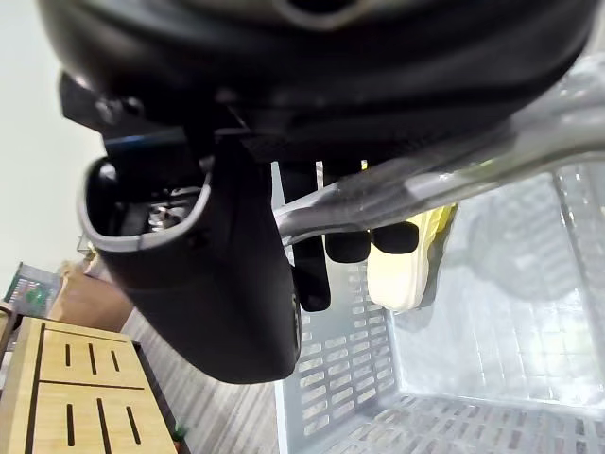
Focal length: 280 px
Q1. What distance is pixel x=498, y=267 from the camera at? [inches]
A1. 10.8in or so.

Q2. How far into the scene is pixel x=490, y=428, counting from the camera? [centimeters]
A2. Its depth is about 23.6cm.

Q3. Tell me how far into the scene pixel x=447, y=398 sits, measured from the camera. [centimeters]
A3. 29.4cm, roughly.

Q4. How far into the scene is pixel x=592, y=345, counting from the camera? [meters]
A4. It's 0.228m away.

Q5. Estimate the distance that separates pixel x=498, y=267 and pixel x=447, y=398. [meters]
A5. That's roughly 0.143m.

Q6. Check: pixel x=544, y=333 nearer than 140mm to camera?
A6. No

